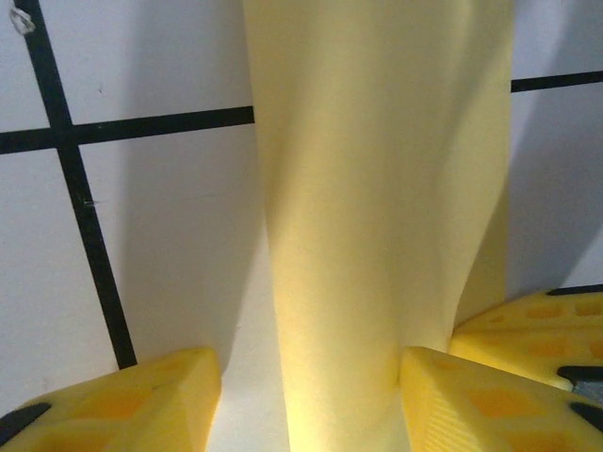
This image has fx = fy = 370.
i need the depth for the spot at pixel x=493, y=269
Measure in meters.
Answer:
Roughly 0.129m
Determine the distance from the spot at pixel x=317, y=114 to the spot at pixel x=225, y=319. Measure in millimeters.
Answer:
Roughly 55mm
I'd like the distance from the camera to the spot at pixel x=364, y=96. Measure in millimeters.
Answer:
Roughly 94mm
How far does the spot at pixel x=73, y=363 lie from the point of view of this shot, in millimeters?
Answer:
Roughly 81mm
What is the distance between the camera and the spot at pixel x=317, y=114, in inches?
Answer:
Roughly 3.5in
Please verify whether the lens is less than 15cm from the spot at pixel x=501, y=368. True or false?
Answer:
True
